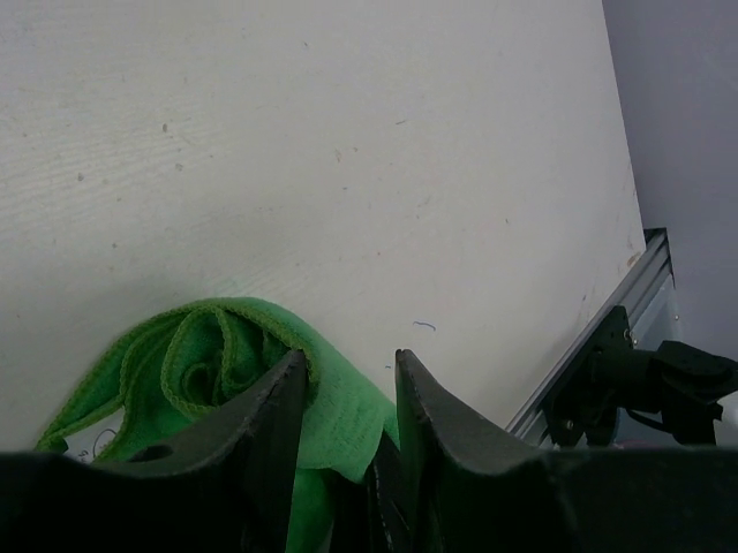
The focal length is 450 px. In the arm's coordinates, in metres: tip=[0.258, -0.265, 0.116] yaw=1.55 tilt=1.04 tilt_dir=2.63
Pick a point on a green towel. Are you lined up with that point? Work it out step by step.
Green towel: at (201, 351)
Where the gripper would land if lowered straight down: (273, 339)
Gap right in the picture ≈ -0.023 m
Gap up in the picture ≈ -0.005 m
Picture right, in the arm's axes = (cos(yaw), sin(yaw)) = (cos(1.55), sin(1.55)) = (0.021, 1.000)
Picture up, in the arm's axes = (-sin(yaw), cos(yaw)) = (-1.000, 0.021)
Move = gap right · picture right + gap up · picture up = -0.023 · (0.021, 1.000) + (-0.005) · (-1.000, 0.021) = (0.005, -0.023) m
Target = tip + move = (0.258, -0.265) + (0.005, -0.023) = (0.263, -0.288) m
Distance to move = √(0.005² + (-0.023)²) = 0.024 m
Lined up (within 0.02 m)? 0.024 ≥ 0.02, so no
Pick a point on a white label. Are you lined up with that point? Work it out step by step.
White label: at (85, 444)
Where the gripper would land if lowered straight down: (273, 339)
Gap right in the picture ≈ -0.061 m
Gap up in the picture ≈ -0.045 m
Picture right, in the arm's axes = (cos(yaw), sin(yaw)) = (cos(1.55), sin(1.55)) = (0.021, 1.000)
Picture up, in the arm's axes = (-sin(yaw), cos(yaw)) = (-1.000, 0.021)
Move = gap right · picture right + gap up · picture up = -0.061 · (0.021, 1.000) + (-0.045) · (-1.000, 0.021) = (0.044, -0.062) m
Target = tip + move = (0.258, -0.265) + (0.044, -0.062) = (0.302, -0.327) m
Distance to move = √(0.044² + (-0.062)²) = 0.076 m
Lined up (within 0.02 m)? 0.076 ≥ 0.02, so no
